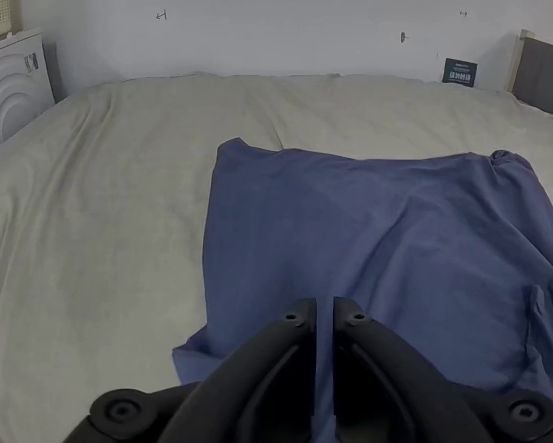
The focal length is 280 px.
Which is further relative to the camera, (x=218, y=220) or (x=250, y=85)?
(x=250, y=85)

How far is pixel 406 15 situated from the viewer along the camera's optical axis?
2.549ft

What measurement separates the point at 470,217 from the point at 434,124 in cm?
37.0

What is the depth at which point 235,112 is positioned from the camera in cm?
62.0

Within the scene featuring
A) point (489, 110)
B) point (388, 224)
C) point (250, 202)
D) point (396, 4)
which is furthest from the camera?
point (396, 4)

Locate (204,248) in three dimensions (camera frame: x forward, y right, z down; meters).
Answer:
(0.324, -0.085, 0.033)

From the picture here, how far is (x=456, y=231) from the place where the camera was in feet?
1.012

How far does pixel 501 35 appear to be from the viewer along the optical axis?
0.740 metres

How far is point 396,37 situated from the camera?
846mm

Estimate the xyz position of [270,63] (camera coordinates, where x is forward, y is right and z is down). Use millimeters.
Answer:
(961, -40, -608)

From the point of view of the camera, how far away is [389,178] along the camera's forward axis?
0.388 m

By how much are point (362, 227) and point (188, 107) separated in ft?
1.855

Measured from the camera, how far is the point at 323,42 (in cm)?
89.2

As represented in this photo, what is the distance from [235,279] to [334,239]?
119 mm

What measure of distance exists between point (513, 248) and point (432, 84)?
873 mm

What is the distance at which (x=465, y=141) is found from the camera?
1.654ft

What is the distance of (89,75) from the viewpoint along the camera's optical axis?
1003mm

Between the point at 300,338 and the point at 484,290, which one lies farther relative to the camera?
the point at 484,290

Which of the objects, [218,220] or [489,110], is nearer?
[218,220]

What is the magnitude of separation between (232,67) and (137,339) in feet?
3.378

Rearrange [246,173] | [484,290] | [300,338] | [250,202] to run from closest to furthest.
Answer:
1. [300,338]
2. [484,290]
3. [250,202]
4. [246,173]

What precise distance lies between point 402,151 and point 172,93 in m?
0.694

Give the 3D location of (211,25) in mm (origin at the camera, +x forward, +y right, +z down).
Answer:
(868, -281, -729)
